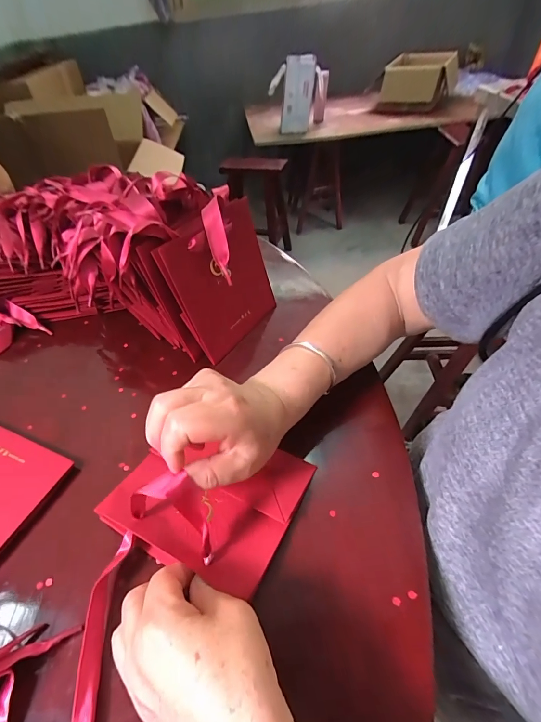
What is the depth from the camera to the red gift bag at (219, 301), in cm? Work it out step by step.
Edge pixels: (194, 217), (250, 332)
Real size across the line of sight ≈ 15.1 cm
Apparent size = √((250 - 194)² + (332 - 217)²) = 128 px
Focal length ≈ 340 px
Depth = focal length · real size / apparent size = 340 · 15.1 / 128 = 40.1 cm
